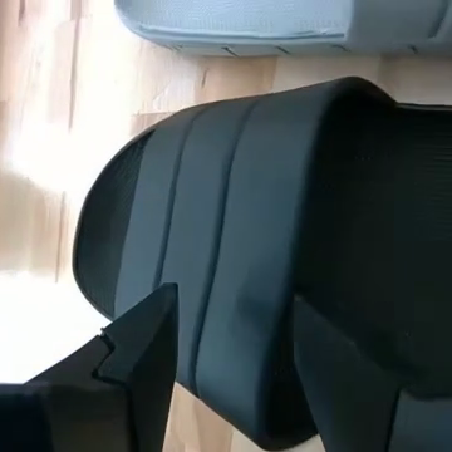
> How far into the scene is the black slide at pixel (401, 212), counting from the camera, in inches?
about 5 inches
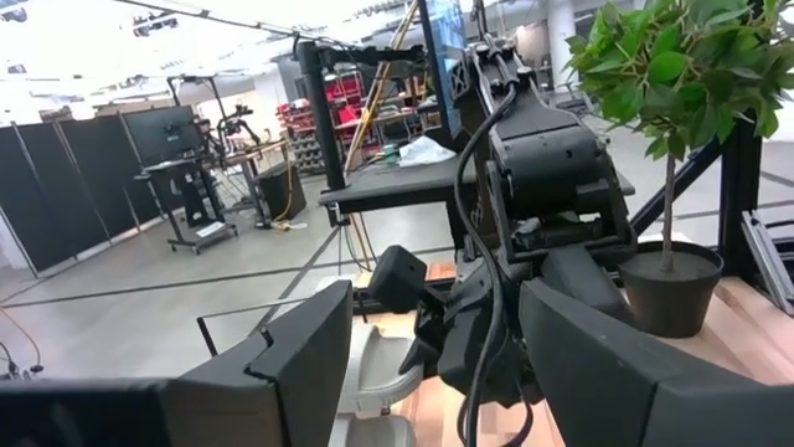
> How far into the scene is the potted plant, counting from the camera, in inches?
about 15 inches
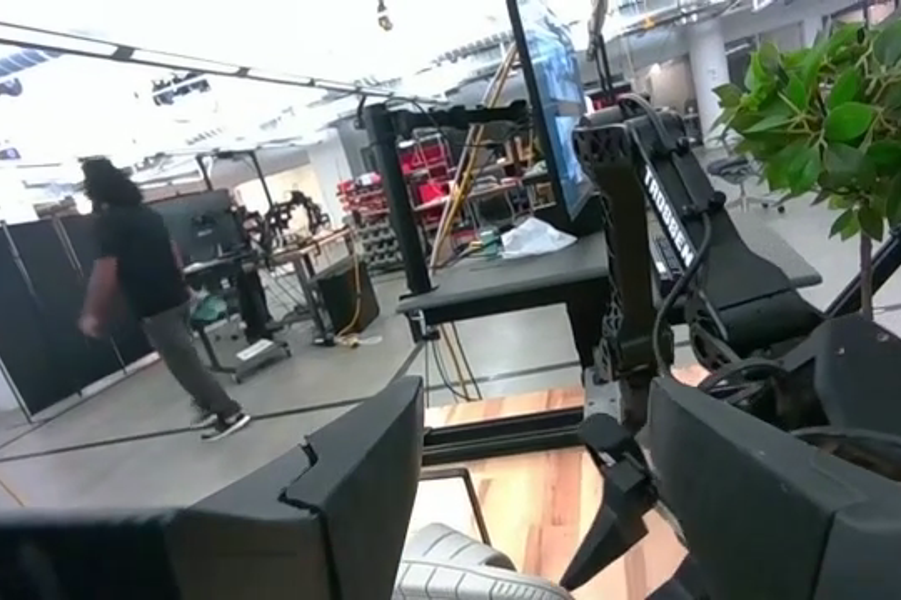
> How far into the scene is the potted plant, counting from the camera, in inches?
about 16 inches
